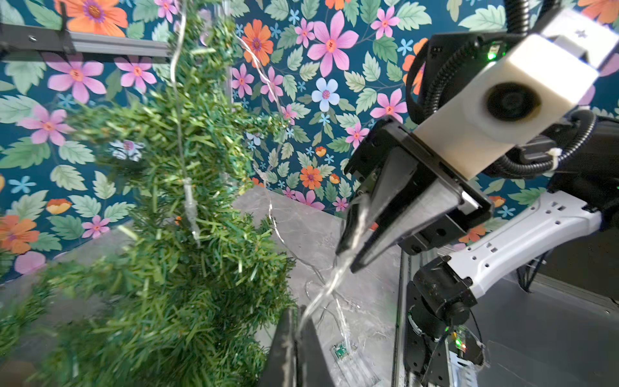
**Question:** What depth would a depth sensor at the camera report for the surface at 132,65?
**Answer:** roughly 513mm

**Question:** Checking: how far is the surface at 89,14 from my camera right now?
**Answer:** roughly 421mm

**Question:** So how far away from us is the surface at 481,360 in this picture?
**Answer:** roughly 410mm

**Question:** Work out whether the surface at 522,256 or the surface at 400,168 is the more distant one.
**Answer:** the surface at 522,256

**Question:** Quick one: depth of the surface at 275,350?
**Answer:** roughly 67mm

